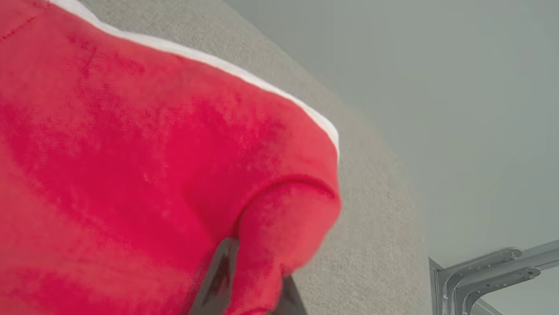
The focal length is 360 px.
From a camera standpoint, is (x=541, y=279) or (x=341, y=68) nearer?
(x=341, y=68)

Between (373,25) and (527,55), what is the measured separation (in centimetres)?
21.5

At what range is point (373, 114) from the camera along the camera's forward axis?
665 millimetres

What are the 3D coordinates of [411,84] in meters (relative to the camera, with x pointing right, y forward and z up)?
(0.205, 0.621, 0.112)

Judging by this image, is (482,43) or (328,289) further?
(482,43)

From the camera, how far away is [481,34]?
55.7 centimetres

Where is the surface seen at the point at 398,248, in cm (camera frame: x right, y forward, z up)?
(8.4, 26.3, -6.5)

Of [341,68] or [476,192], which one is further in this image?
[476,192]

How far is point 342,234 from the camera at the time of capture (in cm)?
22.6

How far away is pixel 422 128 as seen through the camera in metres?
0.666

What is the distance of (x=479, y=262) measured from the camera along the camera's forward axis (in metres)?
0.831

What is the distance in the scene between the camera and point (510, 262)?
79.1 cm

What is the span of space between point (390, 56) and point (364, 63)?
3.9 centimetres

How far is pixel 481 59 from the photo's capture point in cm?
57.8

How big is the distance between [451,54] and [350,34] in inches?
5.83

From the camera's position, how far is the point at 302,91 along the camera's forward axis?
11.58 inches

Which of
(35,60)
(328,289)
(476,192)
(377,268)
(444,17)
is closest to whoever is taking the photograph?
(35,60)

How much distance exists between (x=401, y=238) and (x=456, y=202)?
1.781 feet

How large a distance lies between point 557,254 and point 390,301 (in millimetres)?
714

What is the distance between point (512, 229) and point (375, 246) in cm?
66.1

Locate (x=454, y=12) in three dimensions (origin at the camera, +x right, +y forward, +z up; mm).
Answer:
(233, 547, 193)

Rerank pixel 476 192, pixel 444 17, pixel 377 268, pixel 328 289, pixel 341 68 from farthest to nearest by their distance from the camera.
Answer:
pixel 476 192 → pixel 341 68 → pixel 444 17 → pixel 377 268 → pixel 328 289

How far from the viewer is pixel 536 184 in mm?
684
